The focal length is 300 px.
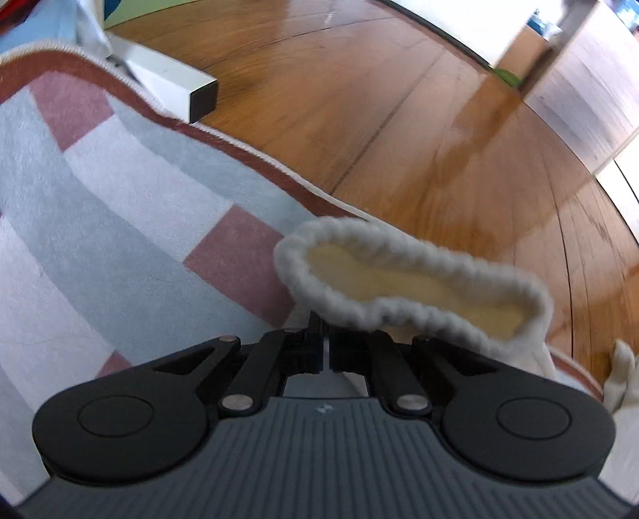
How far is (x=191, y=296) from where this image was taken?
14.6cm

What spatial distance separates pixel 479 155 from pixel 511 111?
0.429 metres

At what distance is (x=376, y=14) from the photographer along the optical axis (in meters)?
0.672

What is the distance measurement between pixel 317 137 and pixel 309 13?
43.8cm

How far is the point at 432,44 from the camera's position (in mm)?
679

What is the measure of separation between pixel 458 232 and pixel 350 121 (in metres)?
0.166

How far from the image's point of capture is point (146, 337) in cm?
12.6

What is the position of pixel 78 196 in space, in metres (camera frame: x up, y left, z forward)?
(0.031, 0.158, 0.139)

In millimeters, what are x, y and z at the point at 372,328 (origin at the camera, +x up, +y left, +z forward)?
(-30, -18, 103)

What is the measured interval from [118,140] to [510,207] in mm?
450

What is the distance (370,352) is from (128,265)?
0.134 m

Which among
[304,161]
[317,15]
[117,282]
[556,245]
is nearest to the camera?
[117,282]

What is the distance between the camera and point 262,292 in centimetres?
16.1

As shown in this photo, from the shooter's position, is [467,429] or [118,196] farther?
[118,196]

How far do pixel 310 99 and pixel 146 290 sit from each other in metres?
0.265

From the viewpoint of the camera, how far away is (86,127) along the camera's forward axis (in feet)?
0.538

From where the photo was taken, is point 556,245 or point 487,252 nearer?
point 487,252

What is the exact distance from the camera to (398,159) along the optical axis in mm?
301

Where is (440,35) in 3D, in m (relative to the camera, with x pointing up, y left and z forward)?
(0.769, -0.428, 0.829)

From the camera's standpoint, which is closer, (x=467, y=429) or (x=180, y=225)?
(x=467, y=429)

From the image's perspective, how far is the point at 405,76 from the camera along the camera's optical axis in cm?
44.5

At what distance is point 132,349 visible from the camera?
4.70 inches

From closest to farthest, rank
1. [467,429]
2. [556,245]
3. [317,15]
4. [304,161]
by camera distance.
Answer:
[467,429]
[304,161]
[556,245]
[317,15]
